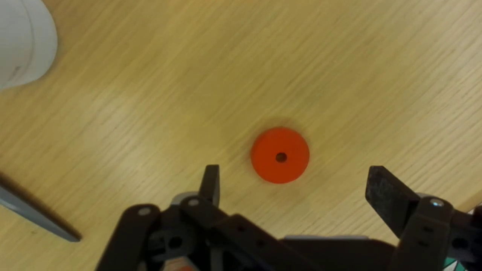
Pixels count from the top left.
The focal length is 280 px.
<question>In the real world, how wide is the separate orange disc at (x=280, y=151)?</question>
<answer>1.4 inches, roughly.</answer>
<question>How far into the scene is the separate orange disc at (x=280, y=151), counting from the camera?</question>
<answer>Maybe 6.8 inches.</answer>
